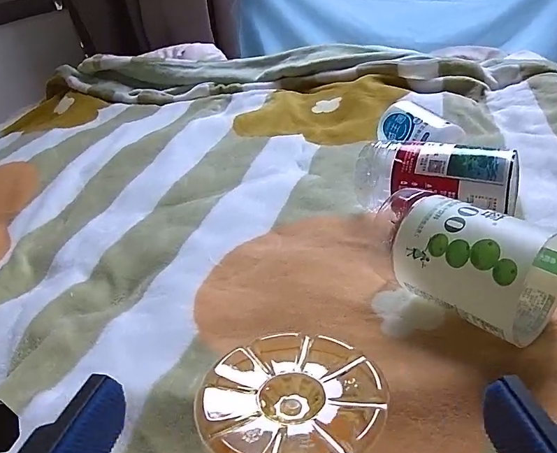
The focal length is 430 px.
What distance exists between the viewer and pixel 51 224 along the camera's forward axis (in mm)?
437

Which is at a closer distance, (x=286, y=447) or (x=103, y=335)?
(x=286, y=447)

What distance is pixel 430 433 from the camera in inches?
6.52

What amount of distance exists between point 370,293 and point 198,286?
11.8cm

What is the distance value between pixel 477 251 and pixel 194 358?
0.526 feet

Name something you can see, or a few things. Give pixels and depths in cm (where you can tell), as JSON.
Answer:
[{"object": "clear orange-labelled plastic cup", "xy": [293, 451]}, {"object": "striped flower blanket", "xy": [35, 285], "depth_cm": 33.7}]

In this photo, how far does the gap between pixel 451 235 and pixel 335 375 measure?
0.12 meters

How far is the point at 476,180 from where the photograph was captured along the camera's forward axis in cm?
27.2

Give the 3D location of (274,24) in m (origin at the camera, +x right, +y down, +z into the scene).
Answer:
(-0.017, -0.568, 1.115)

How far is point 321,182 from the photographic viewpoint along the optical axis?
40.6 centimetres

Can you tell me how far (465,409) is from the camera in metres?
0.17

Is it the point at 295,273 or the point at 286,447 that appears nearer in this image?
the point at 286,447

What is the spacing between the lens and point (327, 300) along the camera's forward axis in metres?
0.26

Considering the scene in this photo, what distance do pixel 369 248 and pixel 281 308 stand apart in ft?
0.28

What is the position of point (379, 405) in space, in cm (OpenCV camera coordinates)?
(2.9, 5.1, 11.2)

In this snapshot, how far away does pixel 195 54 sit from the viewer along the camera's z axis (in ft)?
2.71

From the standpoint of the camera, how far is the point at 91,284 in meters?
0.32

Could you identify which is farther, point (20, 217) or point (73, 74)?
point (73, 74)
